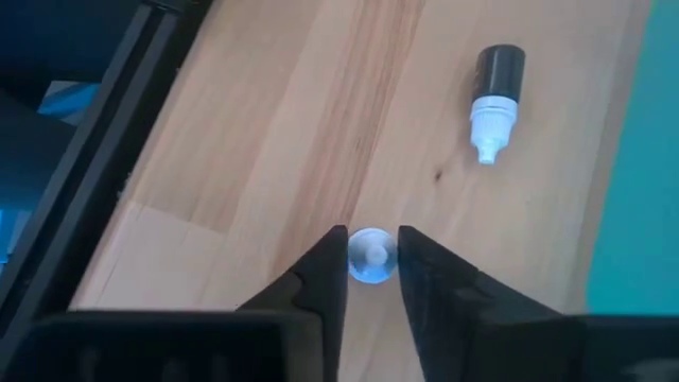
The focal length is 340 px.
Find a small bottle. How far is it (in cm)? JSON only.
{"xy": [501, 62], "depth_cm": 13.7}
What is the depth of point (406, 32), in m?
0.158
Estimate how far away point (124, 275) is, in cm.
13.4
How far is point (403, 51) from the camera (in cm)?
15.6
